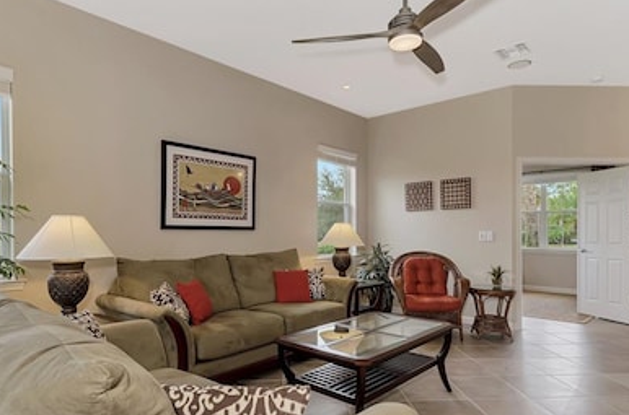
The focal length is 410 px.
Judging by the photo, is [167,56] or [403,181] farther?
[403,181]

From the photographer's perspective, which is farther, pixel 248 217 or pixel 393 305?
pixel 393 305

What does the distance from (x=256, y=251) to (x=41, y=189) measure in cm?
211

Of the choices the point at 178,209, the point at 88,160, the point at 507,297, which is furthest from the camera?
the point at 507,297

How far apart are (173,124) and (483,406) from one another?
331 cm

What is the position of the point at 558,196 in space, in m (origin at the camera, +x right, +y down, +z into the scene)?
(4.38, -0.18, 7.67)

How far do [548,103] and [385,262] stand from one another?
2.63 m

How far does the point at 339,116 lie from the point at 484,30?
2419 mm

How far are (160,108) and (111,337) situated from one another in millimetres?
2199

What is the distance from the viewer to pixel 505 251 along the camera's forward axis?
4829 mm

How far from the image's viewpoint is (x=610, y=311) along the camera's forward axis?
205 inches

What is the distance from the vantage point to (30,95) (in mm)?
2828

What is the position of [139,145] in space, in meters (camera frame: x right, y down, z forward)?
(-1.49, -0.52, 3.44)

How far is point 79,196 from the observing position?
3.06 metres

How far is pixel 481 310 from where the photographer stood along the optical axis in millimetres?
4455

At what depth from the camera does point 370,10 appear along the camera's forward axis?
3.11 metres

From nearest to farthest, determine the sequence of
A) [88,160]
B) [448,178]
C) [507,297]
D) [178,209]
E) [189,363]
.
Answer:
[189,363] → [88,160] → [178,209] → [507,297] → [448,178]

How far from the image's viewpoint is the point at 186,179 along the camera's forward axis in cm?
376

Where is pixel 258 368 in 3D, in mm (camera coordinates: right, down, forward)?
(-444, 1258, 3111)

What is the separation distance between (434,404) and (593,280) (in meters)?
3.90

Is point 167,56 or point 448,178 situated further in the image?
point 448,178

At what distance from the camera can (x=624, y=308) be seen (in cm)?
503

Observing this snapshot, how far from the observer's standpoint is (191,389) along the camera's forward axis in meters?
1.02
